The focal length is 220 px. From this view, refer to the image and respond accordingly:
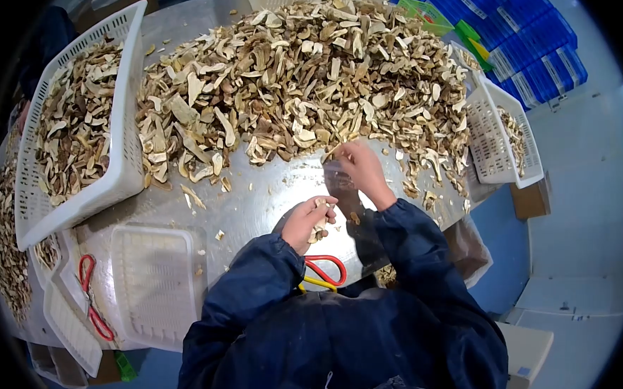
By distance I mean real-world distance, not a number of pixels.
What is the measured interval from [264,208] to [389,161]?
33.3 cm

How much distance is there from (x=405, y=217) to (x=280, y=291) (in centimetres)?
25.3

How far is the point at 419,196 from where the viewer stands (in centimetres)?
54.0

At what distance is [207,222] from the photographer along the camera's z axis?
1.296ft

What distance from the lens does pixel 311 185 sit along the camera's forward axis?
46.3 centimetres

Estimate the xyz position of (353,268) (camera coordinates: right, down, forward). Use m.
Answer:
(0.093, 0.163, 0.454)

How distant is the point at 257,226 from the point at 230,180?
0.11 m

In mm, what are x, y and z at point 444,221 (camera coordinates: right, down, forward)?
(391, 76, 551)

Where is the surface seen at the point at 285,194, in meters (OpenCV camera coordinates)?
(-0.053, -0.001, 0.445)

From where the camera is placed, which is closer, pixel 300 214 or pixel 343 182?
pixel 300 214

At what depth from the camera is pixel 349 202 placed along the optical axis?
47.7 cm

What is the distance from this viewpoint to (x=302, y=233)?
1.216 ft

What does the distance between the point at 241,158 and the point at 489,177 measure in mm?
822

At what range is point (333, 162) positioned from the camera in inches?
19.11

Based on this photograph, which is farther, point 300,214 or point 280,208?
point 280,208

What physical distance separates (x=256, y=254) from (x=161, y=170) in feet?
0.88

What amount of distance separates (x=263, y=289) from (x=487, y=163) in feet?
2.67

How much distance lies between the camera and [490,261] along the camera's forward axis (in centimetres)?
61.4

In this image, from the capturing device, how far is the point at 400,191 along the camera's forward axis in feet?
1.71

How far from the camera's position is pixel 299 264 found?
360mm
